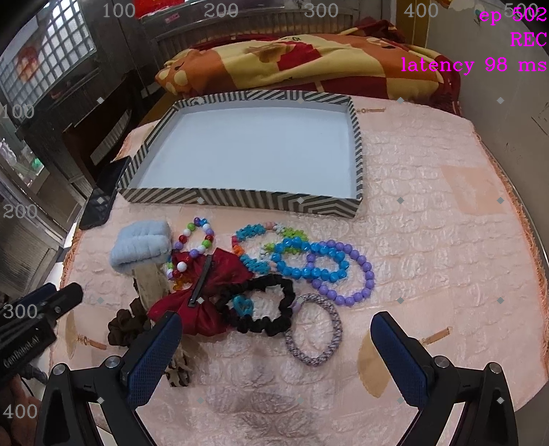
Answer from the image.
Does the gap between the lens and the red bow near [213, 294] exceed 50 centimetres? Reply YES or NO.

NO.

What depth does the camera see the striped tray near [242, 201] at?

24.6 centimetres.

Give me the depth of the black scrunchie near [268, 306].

19.3 centimetres.

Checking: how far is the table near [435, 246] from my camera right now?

20.8 centimetres.

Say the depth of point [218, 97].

35.9 centimetres.

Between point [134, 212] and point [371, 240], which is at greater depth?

Point [134, 212].

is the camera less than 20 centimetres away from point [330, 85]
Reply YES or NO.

NO.

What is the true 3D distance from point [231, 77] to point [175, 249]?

33.1 centimetres.

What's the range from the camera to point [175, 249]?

23.1 centimetres.

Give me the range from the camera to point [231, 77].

35.4 centimetres.

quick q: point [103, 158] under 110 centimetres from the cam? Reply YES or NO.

YES.

